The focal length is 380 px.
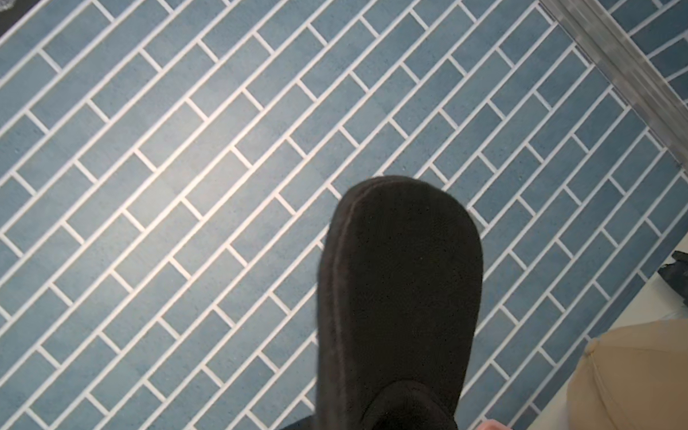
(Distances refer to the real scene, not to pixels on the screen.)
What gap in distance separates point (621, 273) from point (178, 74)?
0.67 m

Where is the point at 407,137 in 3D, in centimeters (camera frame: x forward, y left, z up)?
(55.8, -8.6, 9.5)

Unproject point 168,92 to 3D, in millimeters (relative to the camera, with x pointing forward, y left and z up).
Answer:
(521, 231, 147)

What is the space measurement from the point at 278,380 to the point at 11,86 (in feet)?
1.60

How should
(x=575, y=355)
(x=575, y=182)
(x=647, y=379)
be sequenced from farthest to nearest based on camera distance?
(x=575, y=182) → (x=575, y=355) → (x=647, y=379)

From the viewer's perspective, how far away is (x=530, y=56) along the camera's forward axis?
1.979 ft

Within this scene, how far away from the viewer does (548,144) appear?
587mm

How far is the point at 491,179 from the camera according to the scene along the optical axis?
0.57 m

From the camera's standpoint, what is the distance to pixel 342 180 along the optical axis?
1.754ft

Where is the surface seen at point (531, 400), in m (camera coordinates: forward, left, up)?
(0.522, -0.262, -0.244)

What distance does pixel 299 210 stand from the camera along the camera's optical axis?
51.9 cm

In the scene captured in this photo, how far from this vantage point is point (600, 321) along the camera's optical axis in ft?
1.82

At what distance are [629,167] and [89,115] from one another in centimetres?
75.0

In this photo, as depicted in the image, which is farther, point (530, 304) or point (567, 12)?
point (567, 12)

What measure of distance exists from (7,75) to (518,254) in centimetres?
70.7

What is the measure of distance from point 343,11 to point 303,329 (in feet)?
1.35

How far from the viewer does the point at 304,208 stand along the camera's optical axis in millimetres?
521

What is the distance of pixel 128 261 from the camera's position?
18.75 inches

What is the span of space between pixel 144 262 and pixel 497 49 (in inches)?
22.02

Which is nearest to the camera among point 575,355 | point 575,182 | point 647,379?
point 647,379

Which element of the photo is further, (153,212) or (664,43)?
(664,43)

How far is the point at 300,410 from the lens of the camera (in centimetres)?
47.4

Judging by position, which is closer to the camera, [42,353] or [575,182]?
[42,353]
